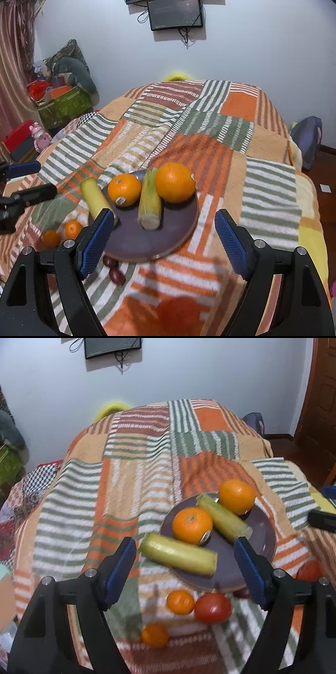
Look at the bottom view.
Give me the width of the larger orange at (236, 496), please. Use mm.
about 65 mm
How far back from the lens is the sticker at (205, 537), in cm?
about 24.3 cm
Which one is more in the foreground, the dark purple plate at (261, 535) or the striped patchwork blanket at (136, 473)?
the dark purple plate
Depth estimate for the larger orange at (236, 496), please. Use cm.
about 26.4 cm
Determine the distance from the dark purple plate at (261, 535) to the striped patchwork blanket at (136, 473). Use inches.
about 12.2 in
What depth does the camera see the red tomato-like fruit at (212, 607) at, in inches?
about 6.3 in
